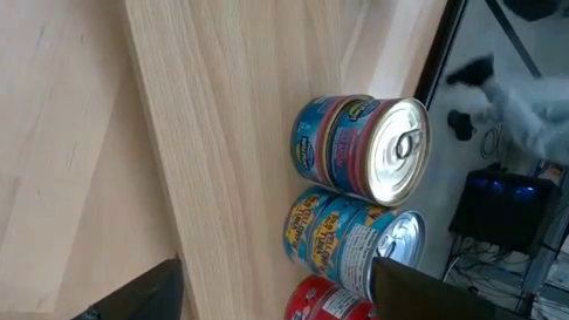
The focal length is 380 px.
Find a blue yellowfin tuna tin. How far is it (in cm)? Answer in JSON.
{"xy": [362, 232], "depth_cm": 30.6}
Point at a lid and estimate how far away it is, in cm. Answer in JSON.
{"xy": [400, 136], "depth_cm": 30.2}
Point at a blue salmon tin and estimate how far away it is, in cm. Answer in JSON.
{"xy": [309, 136], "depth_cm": 32.2}
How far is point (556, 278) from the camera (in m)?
2.635
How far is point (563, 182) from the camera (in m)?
2.483
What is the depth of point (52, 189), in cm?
27.6
